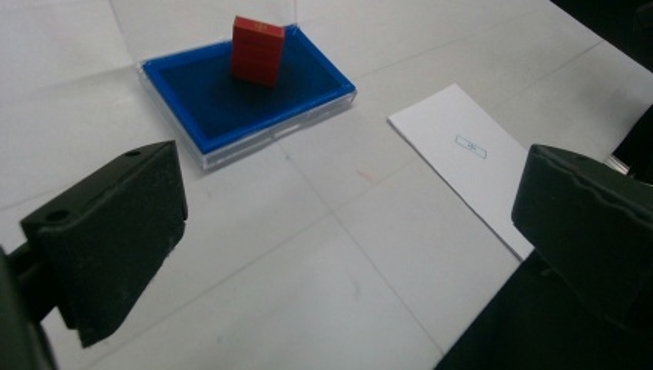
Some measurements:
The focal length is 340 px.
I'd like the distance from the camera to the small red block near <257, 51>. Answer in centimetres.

About 22.0 centimeters from the camera.

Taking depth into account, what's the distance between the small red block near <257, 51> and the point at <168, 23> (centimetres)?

10.8 centimeters or so.

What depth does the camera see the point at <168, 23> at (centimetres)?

Looks like 27.2 centimeters.

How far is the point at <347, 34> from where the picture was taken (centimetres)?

That's 33.1 centimeters.

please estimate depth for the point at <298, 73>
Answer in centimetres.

Looks like 26.2 centimeters.

